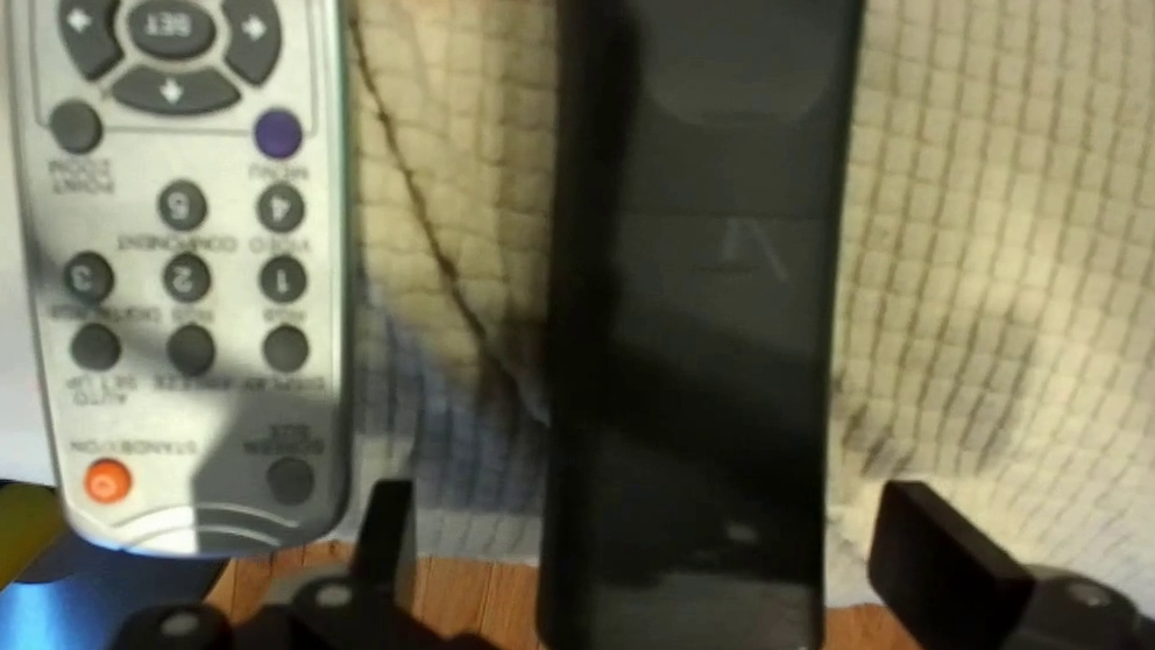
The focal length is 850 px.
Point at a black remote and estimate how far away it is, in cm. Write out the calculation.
Location: (694, 350)
Endpoints: (546, 326), (831, 339)
Apparent size = sqrt((831 - 546)^2 + (339 - 326)^2) = 285 px
Real size ≈ 5.0 cm
Distance from the camera = focal length * real size / apparent size = 850 * 5.0 / 285 = 14.9 cm
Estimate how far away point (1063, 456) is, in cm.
18.8
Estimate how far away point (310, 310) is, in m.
0.14
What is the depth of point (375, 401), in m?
0.17
